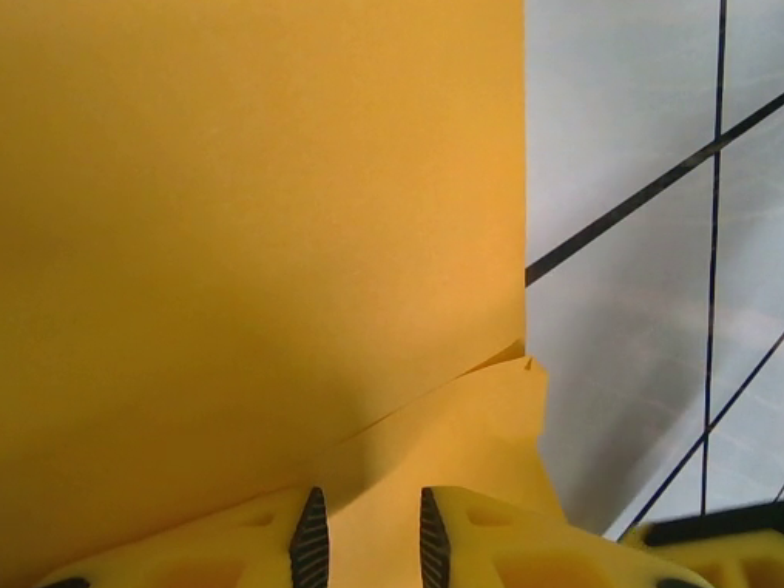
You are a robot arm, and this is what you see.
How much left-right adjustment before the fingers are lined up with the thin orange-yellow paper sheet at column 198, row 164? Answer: left: 20 mm
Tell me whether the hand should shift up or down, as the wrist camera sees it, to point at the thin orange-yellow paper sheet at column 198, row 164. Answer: up
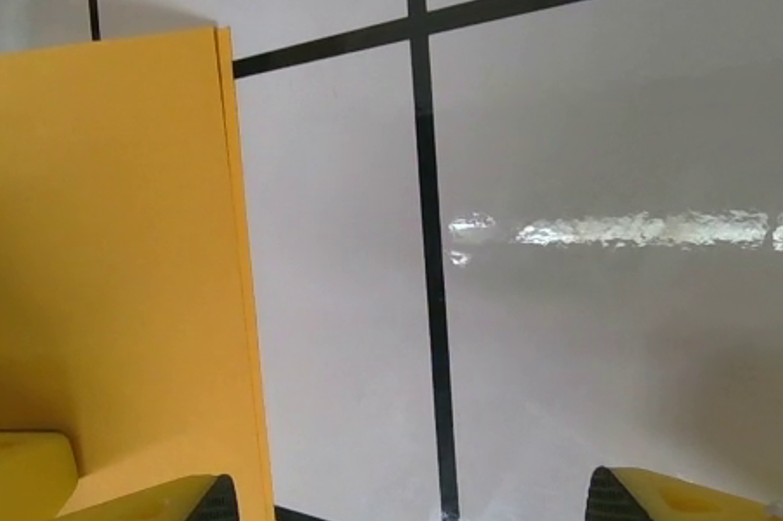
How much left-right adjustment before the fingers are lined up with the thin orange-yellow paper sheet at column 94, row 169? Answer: left: 73 mm
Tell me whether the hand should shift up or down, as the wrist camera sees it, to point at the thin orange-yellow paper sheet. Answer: up
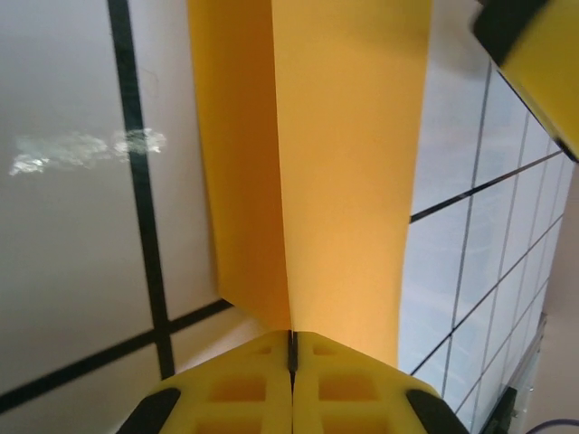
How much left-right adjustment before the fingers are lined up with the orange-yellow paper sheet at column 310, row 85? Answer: right: 5 mm
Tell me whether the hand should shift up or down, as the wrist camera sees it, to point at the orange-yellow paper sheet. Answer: up
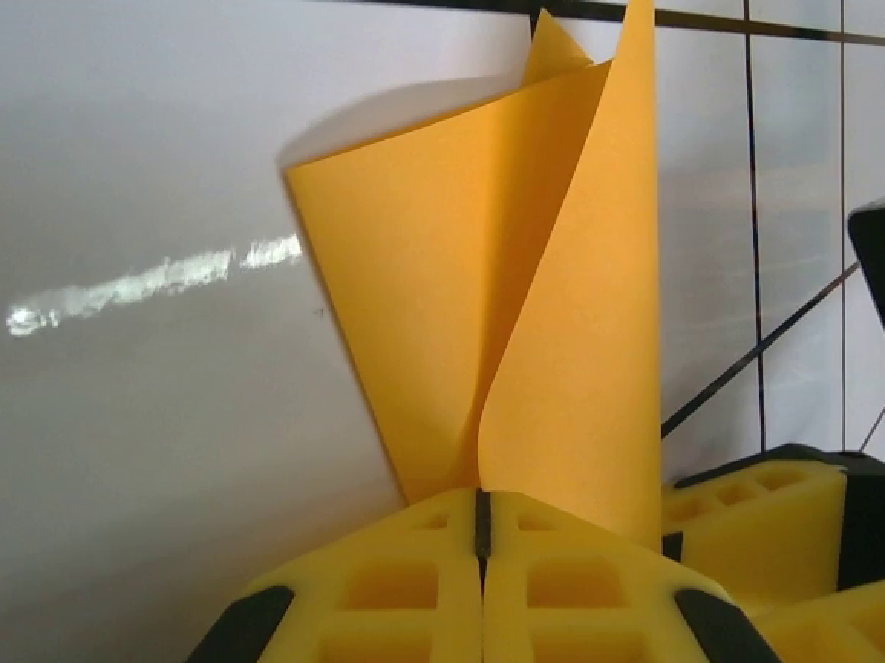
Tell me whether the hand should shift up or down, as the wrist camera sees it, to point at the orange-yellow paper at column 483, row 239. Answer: up
